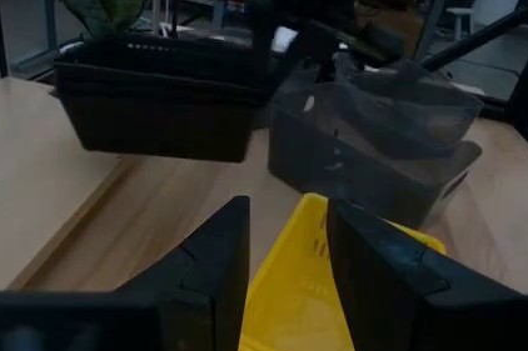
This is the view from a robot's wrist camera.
Q1. how far from the yellow basket at (290, 281) are the gripper tips right now
Answer in mm.
A1. about 228 millimeters

